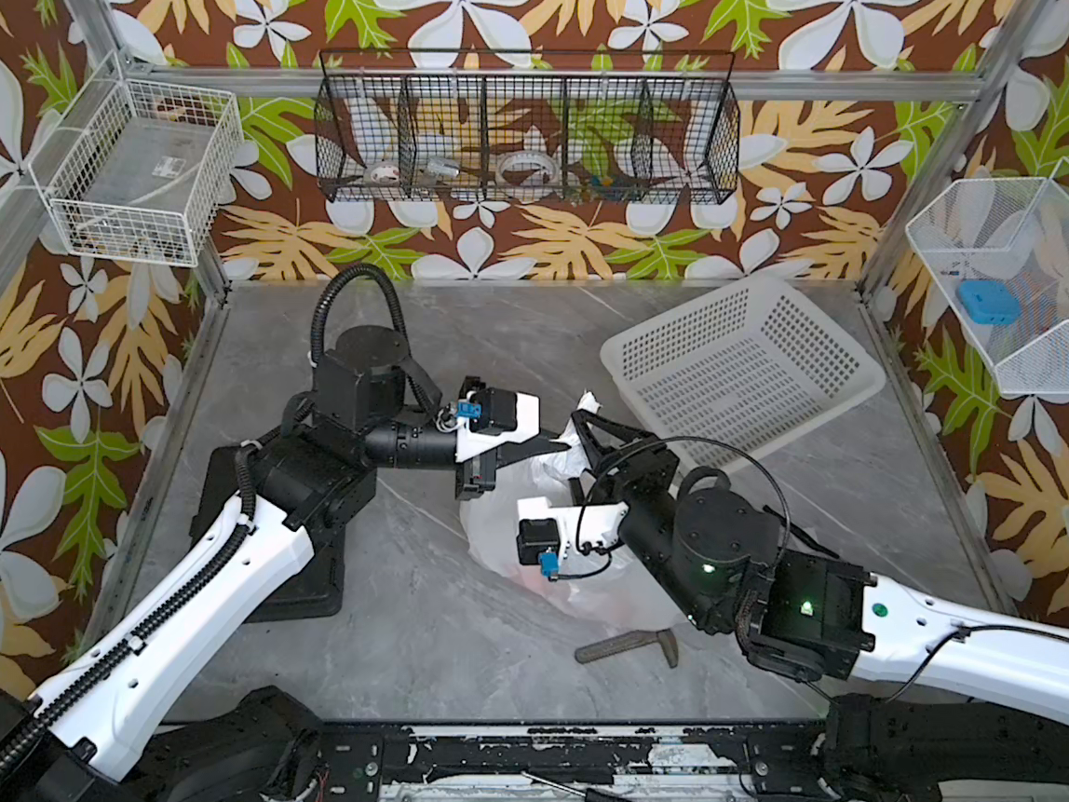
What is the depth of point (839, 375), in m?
1.038
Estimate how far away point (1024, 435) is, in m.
0.893
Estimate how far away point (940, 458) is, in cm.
106.8
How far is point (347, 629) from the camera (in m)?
0.856
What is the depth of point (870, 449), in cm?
102.5
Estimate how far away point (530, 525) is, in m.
0.550
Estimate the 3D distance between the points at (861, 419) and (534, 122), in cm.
68.0
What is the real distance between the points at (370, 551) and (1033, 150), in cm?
101.3
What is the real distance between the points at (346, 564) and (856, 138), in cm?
96.9
